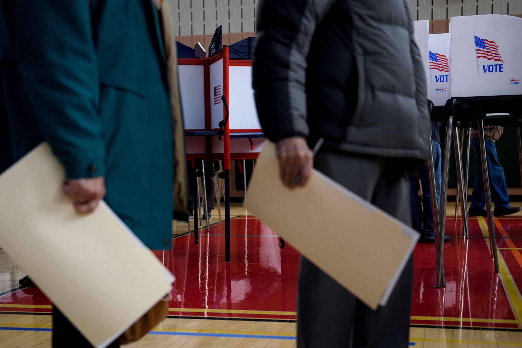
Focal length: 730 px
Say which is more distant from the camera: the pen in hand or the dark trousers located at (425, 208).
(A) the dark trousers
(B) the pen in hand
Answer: A
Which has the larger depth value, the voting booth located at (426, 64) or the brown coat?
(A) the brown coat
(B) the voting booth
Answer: B
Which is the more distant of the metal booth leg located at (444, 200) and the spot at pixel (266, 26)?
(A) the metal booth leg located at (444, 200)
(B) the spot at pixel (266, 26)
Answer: A
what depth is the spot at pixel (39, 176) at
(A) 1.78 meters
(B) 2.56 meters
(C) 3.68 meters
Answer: A
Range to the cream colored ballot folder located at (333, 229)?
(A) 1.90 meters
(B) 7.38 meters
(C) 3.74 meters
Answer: A
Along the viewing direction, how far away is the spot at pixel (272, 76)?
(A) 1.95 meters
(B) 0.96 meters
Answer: A
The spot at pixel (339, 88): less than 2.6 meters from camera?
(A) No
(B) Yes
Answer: B
